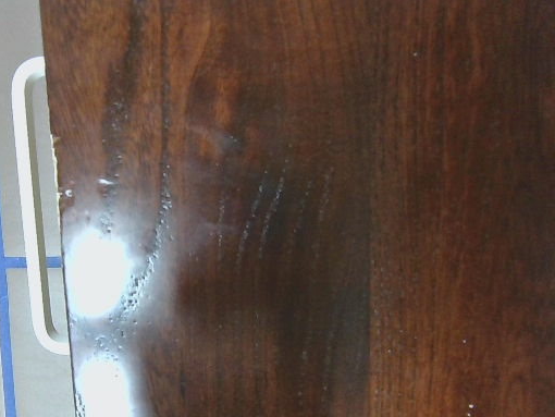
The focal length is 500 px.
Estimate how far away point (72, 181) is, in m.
0.233
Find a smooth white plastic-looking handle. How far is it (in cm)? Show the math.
Position in the image: (31, 70)
Endpoints: (26, 61), (51, 351)
Apparent size = sqrt((51 - 26)**2 + (351 - 61)**2) = 291 px
Physical size ~ 16.2 cm
Depth = focal length * physical size / apparent size = 500 * 16.2 / 291 = 27.8 cm
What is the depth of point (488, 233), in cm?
23.3
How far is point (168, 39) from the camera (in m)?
0.224
